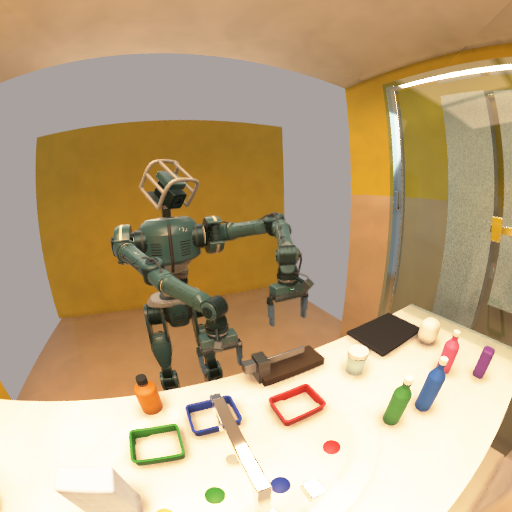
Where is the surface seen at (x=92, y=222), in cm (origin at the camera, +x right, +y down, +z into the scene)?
(-214.8, -44.0, 260.1)

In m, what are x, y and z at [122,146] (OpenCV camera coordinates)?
(-1.745, -1.432, 2.549)

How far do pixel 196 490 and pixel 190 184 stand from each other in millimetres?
3194

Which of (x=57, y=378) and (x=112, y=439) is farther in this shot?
(x=57, y=378)

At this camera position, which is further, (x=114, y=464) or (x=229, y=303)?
(x=229, y=303)

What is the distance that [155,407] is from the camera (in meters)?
0.544

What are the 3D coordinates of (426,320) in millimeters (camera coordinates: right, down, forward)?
(715, 270, 796)

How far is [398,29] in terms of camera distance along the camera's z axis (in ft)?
2.490

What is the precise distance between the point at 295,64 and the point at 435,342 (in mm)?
2028

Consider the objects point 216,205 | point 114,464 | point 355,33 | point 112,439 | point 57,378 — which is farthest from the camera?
point 216,205

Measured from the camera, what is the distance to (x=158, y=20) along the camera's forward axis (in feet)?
2.540

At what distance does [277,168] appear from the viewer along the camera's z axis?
3522 millimetres

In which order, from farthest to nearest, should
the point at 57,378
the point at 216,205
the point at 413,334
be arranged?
the point at 216,205 > the point at 57,378 > the point at 413,334

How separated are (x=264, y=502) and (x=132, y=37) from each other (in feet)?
6.363

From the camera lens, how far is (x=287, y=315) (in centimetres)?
292.3

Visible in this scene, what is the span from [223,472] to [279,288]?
1.736ft

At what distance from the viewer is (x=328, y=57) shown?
4.146 ft

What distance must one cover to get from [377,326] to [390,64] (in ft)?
6.049

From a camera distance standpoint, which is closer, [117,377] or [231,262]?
[117,377]

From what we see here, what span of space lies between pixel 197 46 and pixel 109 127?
79.69 inches

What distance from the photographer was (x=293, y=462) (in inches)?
15.91

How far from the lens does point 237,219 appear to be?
3442mm

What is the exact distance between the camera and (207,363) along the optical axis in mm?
1238
